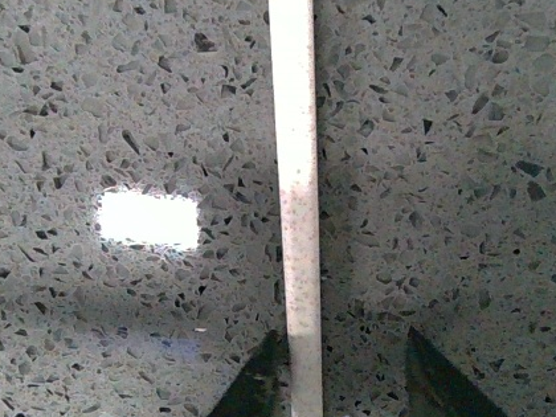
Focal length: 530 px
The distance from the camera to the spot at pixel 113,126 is 3.7in.
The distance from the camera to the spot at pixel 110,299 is 4.1in.
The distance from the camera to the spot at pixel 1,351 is 4.3in.
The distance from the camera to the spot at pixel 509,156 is 3.5in.
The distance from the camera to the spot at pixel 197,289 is 4.0in.
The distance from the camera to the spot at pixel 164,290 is 4.0in.
